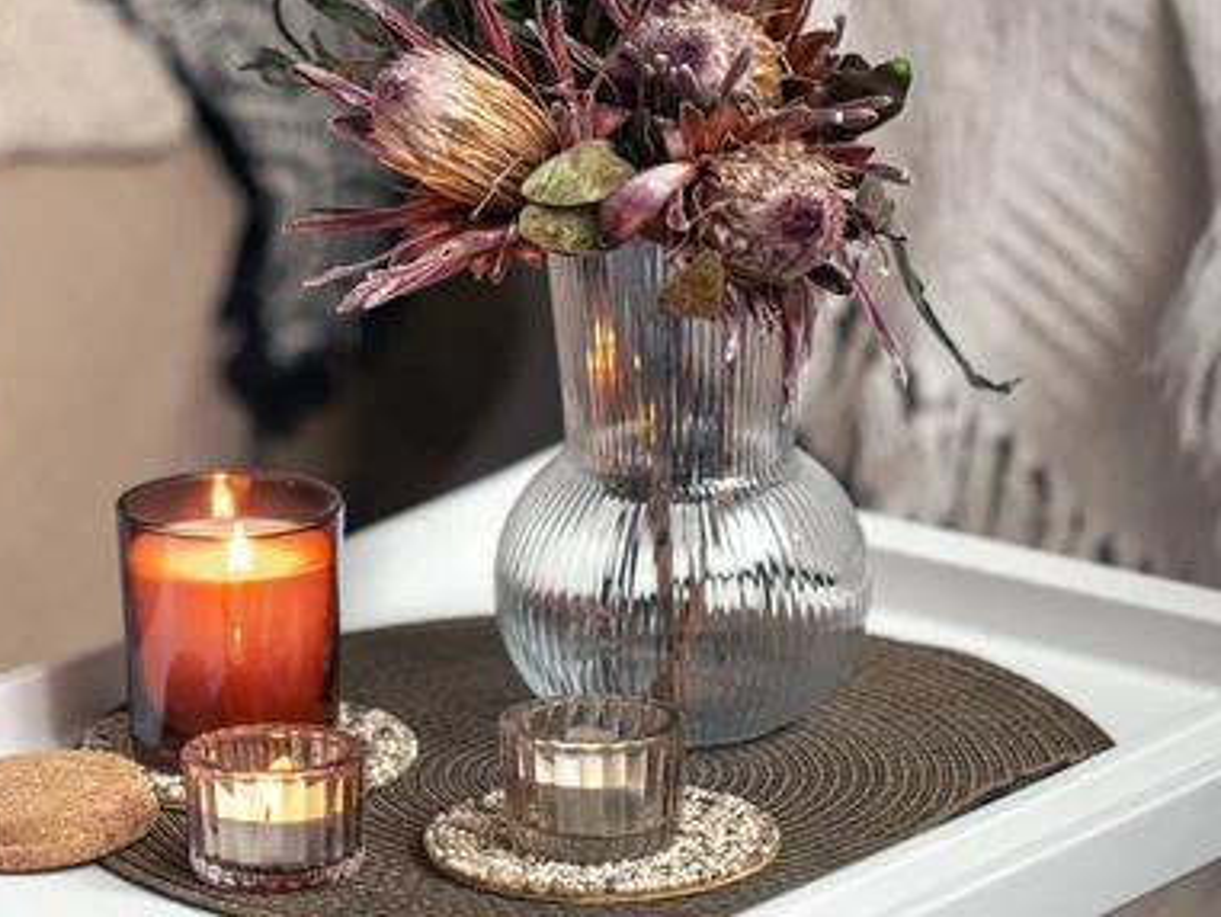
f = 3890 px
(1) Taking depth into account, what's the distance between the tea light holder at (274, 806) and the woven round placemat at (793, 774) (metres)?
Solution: 0.20 meters
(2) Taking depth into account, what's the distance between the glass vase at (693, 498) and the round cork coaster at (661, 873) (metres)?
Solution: 0.15 meters
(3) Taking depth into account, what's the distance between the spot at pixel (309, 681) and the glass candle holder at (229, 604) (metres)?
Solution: 0.04 meters
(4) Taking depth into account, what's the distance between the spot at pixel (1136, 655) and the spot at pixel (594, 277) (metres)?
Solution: 0.27 meters
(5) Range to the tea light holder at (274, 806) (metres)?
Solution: 1.22 meters
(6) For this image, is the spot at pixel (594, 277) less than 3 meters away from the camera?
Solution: Yes
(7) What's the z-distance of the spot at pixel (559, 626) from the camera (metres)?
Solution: 1.33 meters
